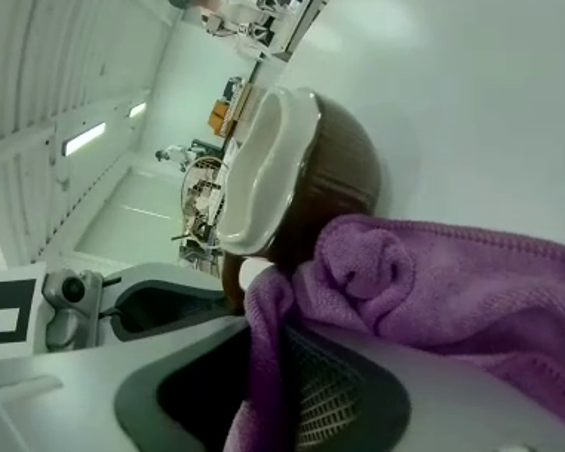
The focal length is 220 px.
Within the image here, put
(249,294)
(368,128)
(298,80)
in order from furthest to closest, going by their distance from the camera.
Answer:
1. (298,80)
2. (368,128)
3. (249,294)

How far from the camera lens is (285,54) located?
45.50 inches

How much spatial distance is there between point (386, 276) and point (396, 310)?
17mm

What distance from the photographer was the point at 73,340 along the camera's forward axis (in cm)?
10.4

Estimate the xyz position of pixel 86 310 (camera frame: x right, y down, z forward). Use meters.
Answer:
(-0.134, 0.061, 0.120)

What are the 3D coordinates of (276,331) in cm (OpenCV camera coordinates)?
(-0.2, 5.0, 10.2)

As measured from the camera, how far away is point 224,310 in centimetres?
14.6

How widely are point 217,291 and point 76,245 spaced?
4.507 m

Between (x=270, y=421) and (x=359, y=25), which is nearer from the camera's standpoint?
(x=270, y=421)

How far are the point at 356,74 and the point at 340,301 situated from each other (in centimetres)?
19.4

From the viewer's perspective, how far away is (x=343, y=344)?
78mm

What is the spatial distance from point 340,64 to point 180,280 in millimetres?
258

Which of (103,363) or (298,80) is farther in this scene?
(298,80)

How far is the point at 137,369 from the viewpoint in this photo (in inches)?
2.11

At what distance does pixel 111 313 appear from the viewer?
0.430ft

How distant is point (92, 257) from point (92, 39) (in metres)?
3.349

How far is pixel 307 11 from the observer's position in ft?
3.183

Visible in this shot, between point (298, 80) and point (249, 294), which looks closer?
point (249, 294)

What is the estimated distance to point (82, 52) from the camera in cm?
179.6

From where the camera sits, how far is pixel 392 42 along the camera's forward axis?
139 mm

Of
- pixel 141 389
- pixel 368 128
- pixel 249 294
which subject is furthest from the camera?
pixel 368 128

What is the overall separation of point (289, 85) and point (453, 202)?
310 mm

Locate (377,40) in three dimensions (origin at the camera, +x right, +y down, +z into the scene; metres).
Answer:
(0.086, -0.160, 0.154)
